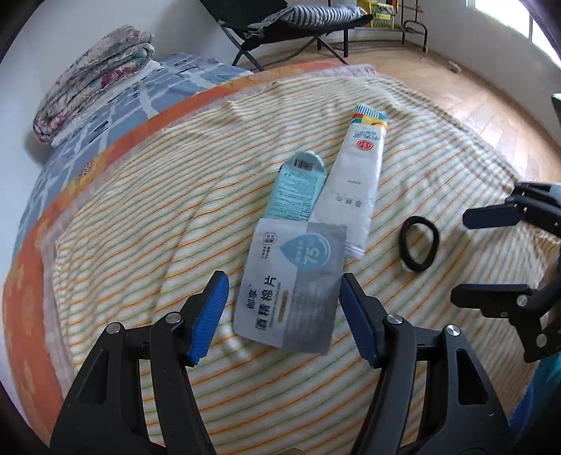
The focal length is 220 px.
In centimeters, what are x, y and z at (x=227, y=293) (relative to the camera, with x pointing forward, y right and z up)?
(11.4, -3.0, -4.1)

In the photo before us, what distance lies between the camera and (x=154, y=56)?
37.58 inches

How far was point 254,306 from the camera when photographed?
4.61 inches

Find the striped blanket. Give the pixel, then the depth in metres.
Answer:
(140, 245), 0.152 metres

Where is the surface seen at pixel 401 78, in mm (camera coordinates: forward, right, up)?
(997, 770, 908)

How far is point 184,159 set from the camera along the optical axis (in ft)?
0.666

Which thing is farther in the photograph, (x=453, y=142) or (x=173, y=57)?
(x=173, y=57)

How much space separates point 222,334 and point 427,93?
1.444m

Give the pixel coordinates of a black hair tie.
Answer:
(419,249)

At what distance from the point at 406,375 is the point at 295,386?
0.076m

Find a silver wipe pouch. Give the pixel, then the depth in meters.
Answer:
[291, 287], 0.116 meters

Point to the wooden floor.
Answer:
(473,105)

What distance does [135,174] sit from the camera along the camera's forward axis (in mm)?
200

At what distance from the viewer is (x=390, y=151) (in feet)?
0.608

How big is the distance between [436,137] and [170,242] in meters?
0.302

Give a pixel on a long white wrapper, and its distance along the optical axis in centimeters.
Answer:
(354,186), 14.8 centimeters

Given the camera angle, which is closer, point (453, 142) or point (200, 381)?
point (200, 381)

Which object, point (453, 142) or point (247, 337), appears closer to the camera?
point (247, 337)

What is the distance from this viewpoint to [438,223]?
140 millimetres

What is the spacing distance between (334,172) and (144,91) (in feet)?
2.446

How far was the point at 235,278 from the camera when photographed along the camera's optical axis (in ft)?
0.437

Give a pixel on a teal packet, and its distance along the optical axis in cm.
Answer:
[298,189], 15.7 cm

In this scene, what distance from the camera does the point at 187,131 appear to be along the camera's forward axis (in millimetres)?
231
